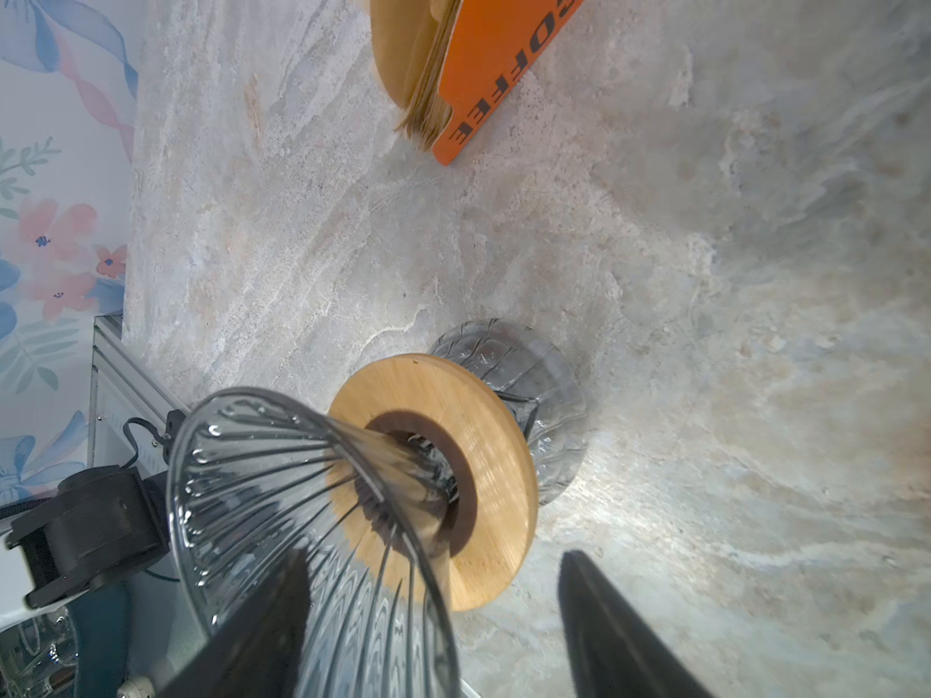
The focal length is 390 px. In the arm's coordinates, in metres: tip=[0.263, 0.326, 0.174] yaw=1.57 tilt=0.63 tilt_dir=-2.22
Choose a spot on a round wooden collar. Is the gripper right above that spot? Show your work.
Round wooden collar: pixel (486, 423)
Spot straight below the gripper: (505, 486)
Gap right in the image ≈ -0.007 m
Gap up in the image ≈ 0.020 m
Image right, in the arm's axes = (cos(yaw), sin(yaw)) = (cos(1.57), sin(1.57)) = (0.001, 1.000)
Image up, in the arm's axes = (-sin(yaw), cos(yaw)) = (-1.000, 0.001)
Move = gap right × image right + gap up × image up = -0.007 × (0.001, 1.000) + 0.020 × (-1.000, 0.001) = (-0.020, -0.007) m
Target = tip + move = (0.263, 0.326) + (-0.020, -0.007) = (0.243, 0.319) m
Distance to move = √((-0.020)² + (-0.007)²) = 0.021 m
Lined up (within 0.02 m)? 0.021 ≥ 0.02, so no
